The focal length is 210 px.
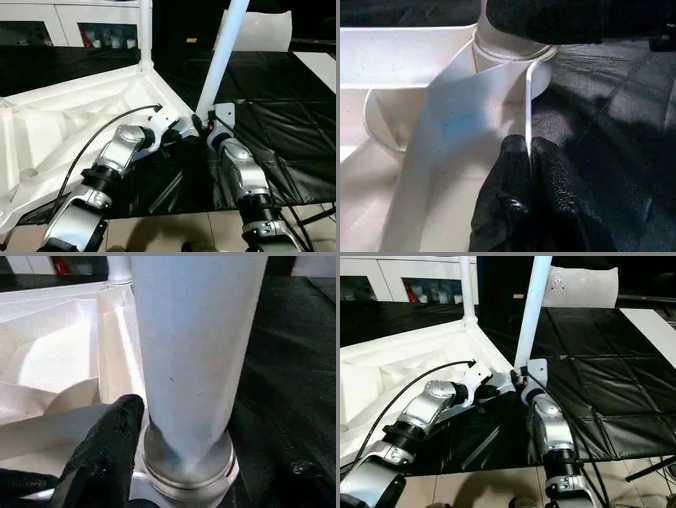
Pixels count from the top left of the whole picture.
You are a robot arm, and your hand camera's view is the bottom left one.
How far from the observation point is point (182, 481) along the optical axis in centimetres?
10.0

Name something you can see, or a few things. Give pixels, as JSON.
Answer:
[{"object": "round socket", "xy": [189, 471]}]
